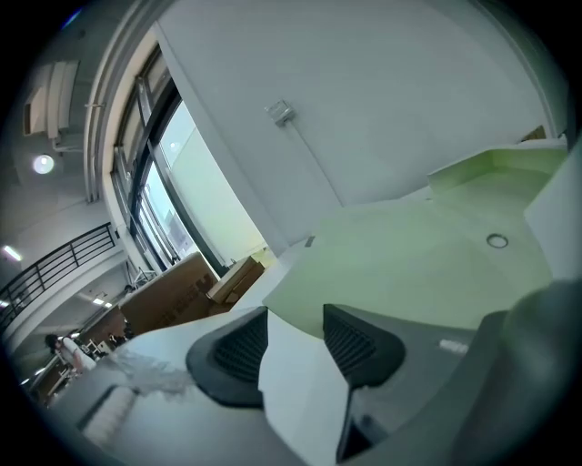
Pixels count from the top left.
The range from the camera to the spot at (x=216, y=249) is 1.312 m.
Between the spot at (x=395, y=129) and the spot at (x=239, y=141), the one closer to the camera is the spot at (x=395, y=129).
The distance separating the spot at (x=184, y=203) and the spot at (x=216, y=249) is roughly 0.616 m.
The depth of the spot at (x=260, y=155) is 0.516 m.
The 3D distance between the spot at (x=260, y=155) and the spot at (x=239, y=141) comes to 0.129 m.
